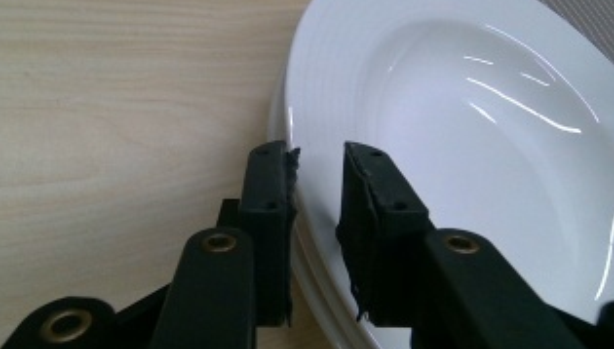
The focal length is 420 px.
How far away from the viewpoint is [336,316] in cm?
10.0

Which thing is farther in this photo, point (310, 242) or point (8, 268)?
point (8, 268)

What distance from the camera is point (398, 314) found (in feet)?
0.271

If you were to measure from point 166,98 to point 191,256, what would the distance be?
0.391 ft

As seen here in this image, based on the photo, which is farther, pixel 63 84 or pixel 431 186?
pixel 431 186

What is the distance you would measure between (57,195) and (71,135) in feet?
0.078

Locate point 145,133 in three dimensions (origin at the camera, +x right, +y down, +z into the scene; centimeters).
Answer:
(-6.3, -1.6, 16.0)

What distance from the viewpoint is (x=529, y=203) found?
0.678ft

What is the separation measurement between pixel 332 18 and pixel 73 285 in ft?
0.414

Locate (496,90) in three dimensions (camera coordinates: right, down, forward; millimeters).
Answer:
(93, -42, 213)

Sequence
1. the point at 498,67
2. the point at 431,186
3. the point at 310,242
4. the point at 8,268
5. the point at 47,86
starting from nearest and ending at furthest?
the point at 310,242 → the point at 8,268 → the point at 47,86 → the point at 431,186 → the point at 498,67

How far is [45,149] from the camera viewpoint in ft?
0.466

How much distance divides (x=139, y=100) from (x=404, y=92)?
0.371 feet

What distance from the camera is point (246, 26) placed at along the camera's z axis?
0.205m

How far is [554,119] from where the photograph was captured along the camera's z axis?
8.59 inches

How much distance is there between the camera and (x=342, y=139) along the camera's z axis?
13.0 cm

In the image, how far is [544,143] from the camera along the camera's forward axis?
0.714ft

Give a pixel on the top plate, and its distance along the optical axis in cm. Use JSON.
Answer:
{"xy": [472, 119], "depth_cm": 20.8}
